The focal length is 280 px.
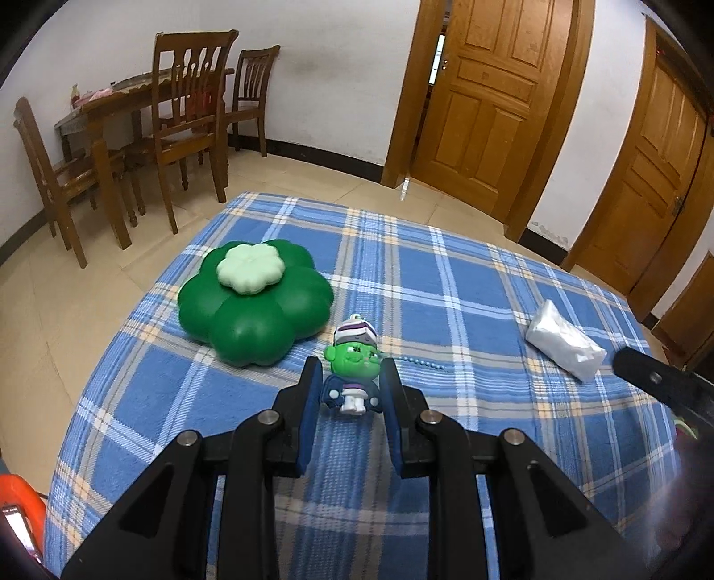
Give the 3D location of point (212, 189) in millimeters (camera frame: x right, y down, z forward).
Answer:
(-862, -642, 1427)

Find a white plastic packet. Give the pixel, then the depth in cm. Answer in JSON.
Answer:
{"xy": [564, 341], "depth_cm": 15.7}

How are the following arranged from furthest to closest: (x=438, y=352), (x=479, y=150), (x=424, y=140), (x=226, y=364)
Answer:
(x=424, y=140) → (x=479, y=150) → (x=438, y=352) → (x=226, y=364)

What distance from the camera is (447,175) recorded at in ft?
5.716

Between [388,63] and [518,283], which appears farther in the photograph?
[388,63]

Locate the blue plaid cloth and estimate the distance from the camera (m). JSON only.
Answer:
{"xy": [446, 290], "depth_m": 0.211}

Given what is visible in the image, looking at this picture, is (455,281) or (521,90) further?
(521,90)

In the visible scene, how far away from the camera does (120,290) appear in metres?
0.806

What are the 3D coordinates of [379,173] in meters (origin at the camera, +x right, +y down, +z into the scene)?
(0.168, -0.806, 1.688)

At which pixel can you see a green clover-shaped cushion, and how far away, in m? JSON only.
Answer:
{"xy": [254, 303], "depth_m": 0.138}

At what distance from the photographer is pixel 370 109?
4.684ft

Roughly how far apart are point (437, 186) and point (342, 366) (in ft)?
6.544

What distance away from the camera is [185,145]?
91.1 cm

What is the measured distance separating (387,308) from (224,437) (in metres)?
0.138

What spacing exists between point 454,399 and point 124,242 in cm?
143.7

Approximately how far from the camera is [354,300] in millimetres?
188

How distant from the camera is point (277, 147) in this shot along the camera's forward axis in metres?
1.865

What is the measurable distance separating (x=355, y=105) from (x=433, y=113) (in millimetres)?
551

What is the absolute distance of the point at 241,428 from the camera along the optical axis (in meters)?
0.068

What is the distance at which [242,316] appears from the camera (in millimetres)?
132
